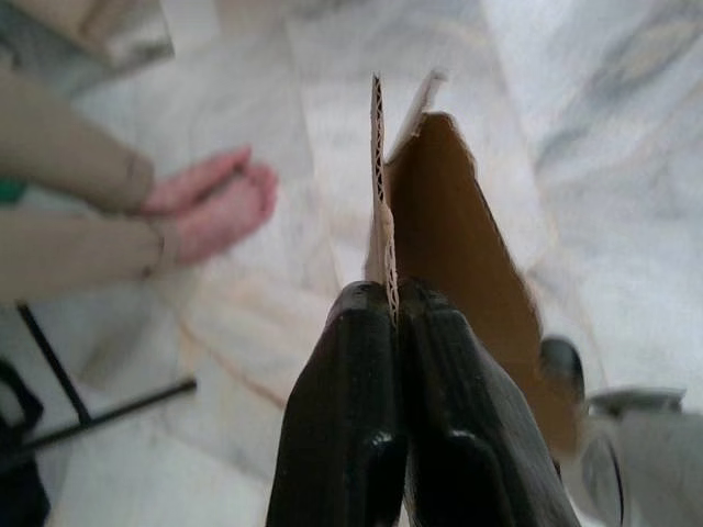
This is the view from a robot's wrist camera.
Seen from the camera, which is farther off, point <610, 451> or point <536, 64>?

Ranking point <610, 451> and point <536, 64> by depth, the farther comes out as point <536, 64>.

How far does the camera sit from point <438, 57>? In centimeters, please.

From where the picture was taken, point <438, 57> is about 71.6 centimetres away.

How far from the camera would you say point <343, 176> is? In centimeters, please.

The camera sees point <343, 176> at a depth of 73.6 centimetres.

